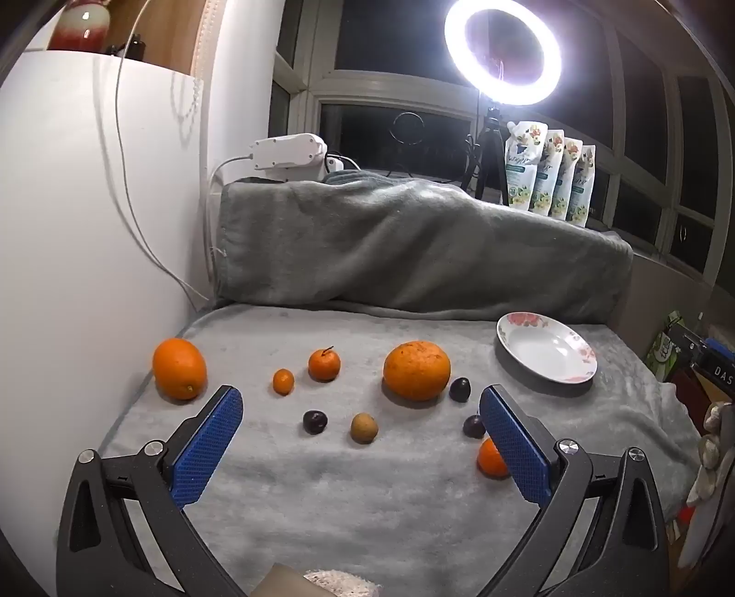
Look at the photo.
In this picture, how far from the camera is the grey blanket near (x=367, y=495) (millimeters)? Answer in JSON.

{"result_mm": 191}

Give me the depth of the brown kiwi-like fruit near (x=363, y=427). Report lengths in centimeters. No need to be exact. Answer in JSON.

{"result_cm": 24}

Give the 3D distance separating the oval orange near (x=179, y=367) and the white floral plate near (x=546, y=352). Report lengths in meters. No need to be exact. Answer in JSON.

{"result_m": 0.50}

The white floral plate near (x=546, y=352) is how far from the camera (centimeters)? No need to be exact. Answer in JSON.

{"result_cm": 37}

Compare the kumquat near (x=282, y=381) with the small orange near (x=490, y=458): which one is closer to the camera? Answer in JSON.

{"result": "small orange"}

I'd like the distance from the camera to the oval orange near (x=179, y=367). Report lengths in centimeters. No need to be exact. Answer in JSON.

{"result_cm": 24}

